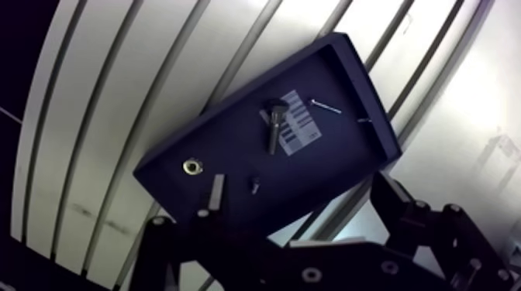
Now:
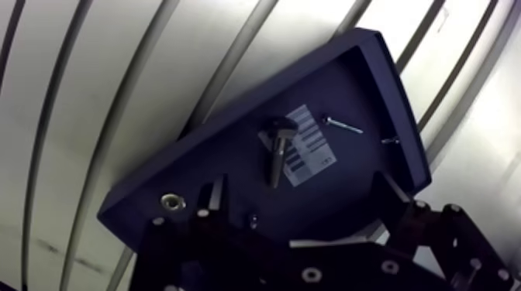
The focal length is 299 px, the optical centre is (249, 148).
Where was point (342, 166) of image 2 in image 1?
[327, 140]
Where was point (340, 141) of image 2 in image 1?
[324, 119]
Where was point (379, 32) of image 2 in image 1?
[346, 34]
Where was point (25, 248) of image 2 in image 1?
[60, 214]
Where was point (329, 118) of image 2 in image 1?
[313, 100]
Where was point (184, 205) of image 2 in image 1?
[201, 170]
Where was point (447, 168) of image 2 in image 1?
[420, 145]
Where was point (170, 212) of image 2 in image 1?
[190, 176]
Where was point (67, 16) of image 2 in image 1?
[117, 21]
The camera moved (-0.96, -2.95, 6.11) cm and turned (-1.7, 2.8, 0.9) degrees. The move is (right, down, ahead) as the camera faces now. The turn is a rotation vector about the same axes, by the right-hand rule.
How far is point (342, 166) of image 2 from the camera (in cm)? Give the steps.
Same point in image 1: (327, 140)
Lens distortion: small
Without the rotation = (327, 140) rotated by (1.7, -2.8, -0.9) degrees = (311, 130)
Shift in y = 130 - 166 = -36 px
Pixels from centre = 130 - 148 = -18 px
Depth = (focal length * move down - pixels from centre * move ahead) / shift = (299 * (-2.95) - (-18) * 6.11) / (-36) = (-882.05 - (-109.98)) / (-36) = -772.07 / (-36) = 21.4 cm
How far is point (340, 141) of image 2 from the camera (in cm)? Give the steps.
Same point in image 1: (324, 119)
Lens distortion: small
Without the rotation = (324, 119) rotated by (1.7, -2.8, -0.9) degrees = (308, 109)
Shift in x = 308 - 340 = -32 px
Pixels from centre = 308 - 249 = 59 px
Depth = (focal length * move right - pixels from centre * move ahead) / shift = (299 * (-0.96) - 59 * 6.11) / (-32) = (-287.04 - 360.49) / (-32) = -647.53 / (-32) = 20.2 cm
